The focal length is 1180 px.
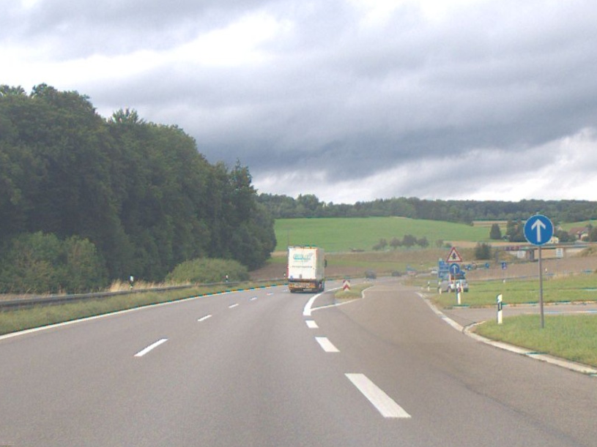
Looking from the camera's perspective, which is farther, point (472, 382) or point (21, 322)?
point (21, 322)

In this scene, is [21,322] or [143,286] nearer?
[21,322]

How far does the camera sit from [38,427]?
11622mm

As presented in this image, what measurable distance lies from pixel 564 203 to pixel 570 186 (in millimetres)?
839

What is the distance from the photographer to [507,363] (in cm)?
2116

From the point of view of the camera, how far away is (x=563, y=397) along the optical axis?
15.2 meters

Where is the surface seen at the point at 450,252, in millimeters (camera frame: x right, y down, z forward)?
(9810, 1772, 76532)

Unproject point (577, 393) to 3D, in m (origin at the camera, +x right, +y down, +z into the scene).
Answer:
(3.71, 2.17, 15.77)

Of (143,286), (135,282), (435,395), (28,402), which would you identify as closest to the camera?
(28,402)

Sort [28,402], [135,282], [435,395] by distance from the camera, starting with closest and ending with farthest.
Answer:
[28,402] → [435,395] → [135,282]

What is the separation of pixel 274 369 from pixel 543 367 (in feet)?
15.0

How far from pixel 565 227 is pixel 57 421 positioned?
20268 millimetres

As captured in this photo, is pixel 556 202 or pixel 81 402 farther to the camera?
pixel 556 202

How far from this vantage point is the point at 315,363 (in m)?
20.8

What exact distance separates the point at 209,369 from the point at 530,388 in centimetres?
535

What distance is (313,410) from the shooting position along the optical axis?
13502 millimetres

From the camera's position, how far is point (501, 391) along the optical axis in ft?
51.8

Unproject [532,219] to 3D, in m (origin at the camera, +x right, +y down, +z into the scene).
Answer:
(5.92, -0.09, 30.18)

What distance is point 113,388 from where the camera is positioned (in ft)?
51.9

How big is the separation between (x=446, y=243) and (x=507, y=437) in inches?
2599

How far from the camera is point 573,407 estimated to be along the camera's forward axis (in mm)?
14110

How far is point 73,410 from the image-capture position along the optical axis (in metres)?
13.1

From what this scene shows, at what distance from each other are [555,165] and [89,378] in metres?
16.8
